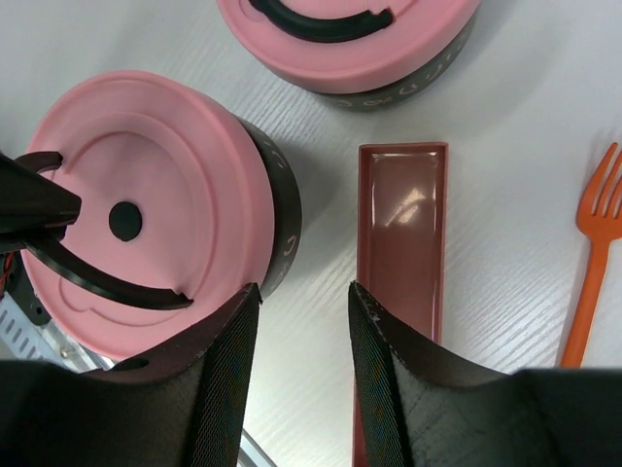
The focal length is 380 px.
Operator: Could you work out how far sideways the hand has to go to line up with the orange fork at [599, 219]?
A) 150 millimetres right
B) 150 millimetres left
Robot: A) 150 millimetres right
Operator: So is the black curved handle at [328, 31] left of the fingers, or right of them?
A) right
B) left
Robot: A) right
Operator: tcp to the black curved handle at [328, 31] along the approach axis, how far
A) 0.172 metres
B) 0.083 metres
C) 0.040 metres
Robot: B) 0.083 metres
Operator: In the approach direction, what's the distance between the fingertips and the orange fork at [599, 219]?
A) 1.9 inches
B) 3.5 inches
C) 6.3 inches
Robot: A) 1.9 inches
